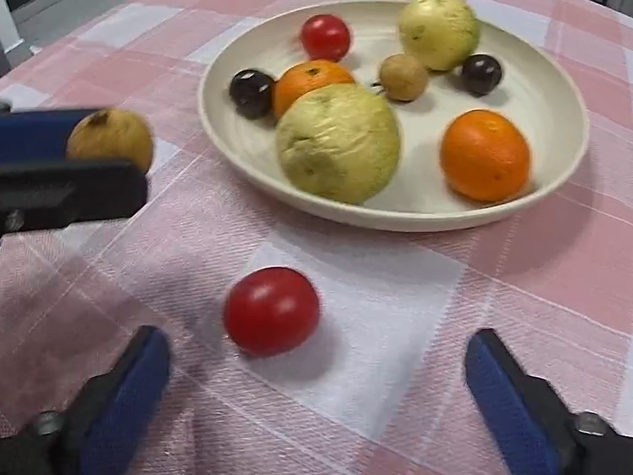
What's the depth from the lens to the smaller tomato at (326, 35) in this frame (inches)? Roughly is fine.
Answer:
9
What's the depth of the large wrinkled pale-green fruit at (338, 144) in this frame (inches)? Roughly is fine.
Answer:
6
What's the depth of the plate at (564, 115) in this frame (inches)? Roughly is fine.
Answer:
8
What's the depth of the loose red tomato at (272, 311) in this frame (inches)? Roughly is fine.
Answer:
5
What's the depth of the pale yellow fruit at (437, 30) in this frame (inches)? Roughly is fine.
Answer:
8
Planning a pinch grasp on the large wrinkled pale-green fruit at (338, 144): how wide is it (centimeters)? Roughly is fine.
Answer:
5
